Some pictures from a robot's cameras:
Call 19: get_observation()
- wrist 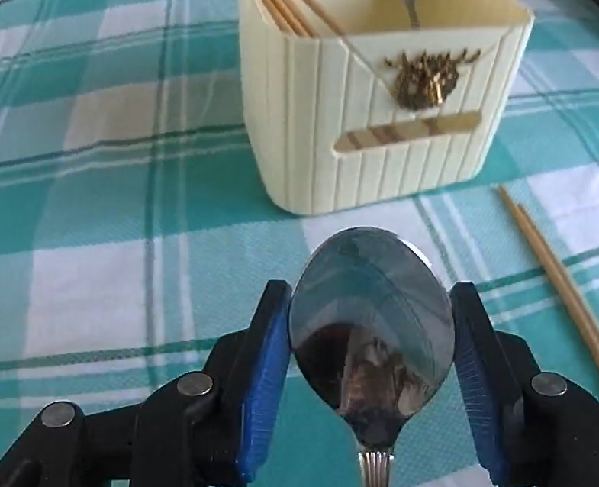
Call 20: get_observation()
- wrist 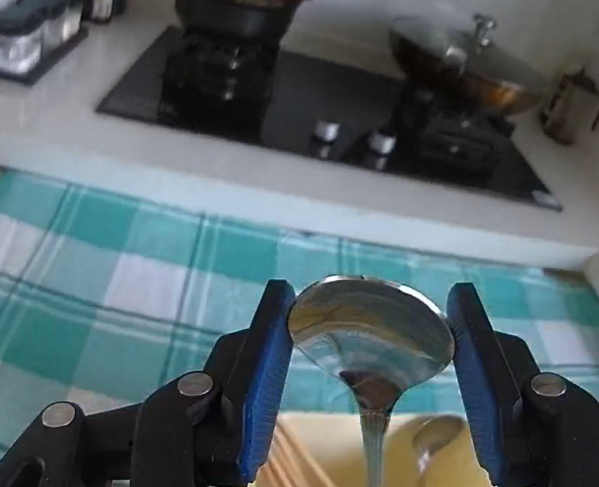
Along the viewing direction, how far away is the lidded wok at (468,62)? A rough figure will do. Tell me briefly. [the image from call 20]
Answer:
I'd say 64 cm.
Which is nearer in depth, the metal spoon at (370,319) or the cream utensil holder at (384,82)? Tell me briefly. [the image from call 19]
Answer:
The closer one is the metal spoon.
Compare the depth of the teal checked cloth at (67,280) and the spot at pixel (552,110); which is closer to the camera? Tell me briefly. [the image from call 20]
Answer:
The teal checked cloth at (67,280) is the nearer one.
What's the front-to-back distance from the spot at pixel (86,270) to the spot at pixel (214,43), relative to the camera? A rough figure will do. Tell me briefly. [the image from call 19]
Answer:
Estimated 15 cm.
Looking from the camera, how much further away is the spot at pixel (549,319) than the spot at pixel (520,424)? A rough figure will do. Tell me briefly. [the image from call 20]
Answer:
Approximately 50 cm.
